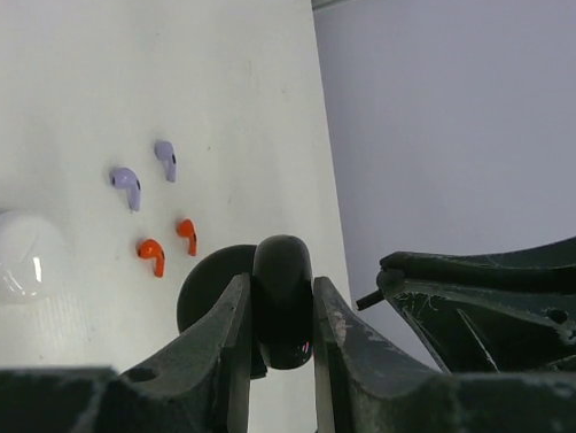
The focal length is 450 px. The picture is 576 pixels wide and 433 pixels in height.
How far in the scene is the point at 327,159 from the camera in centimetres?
77.0

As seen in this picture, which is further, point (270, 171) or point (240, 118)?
point (270, 171)

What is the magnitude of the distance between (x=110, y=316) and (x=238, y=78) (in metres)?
0.307

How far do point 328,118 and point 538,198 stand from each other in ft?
1.255

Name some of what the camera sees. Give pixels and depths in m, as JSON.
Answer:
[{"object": "black charging case", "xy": [282, 284], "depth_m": 0.142}]

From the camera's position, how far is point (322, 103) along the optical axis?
2.557 ft

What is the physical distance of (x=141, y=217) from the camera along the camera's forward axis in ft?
1.096

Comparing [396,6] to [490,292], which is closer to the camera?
[490,292]

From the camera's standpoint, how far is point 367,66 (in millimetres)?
815

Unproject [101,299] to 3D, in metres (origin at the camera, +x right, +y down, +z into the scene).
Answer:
(-0.122, 0.054, 0.290)

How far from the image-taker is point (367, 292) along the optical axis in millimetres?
835

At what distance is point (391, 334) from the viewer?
2.696 feet

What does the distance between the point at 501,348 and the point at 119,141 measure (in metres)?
0.278

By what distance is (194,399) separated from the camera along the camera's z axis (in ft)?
0.186

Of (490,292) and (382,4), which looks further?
(382,4)

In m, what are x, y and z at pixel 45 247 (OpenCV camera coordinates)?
(-0.129, 0.016, 0.236)

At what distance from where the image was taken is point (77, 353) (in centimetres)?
26.8
